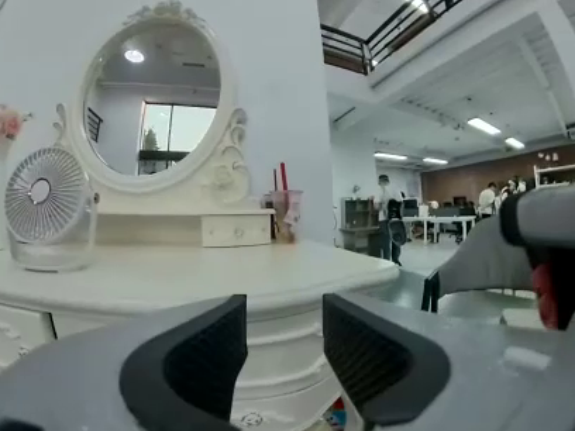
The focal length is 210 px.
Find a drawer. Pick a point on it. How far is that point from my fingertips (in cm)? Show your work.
Where the fingertips would meet: at (301, 290), depth ≈ 11.0 cm
Drawer: at (223, 231), depth ≈ 49.4 cm
Ahead = object depth - fingertip depth = 49.4 - 11.0 = 38.4 cm
Right of the fingertips ≈ -16.1 cm
Down from the fingertips ≈ 4.0 cm
Distance = √(ahead² + right² + down²) = √(38.4² + (-16.1)² + 4.0²) = 41.8 cm
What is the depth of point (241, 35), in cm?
69.6
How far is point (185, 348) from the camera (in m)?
0.061
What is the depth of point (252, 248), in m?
0.485
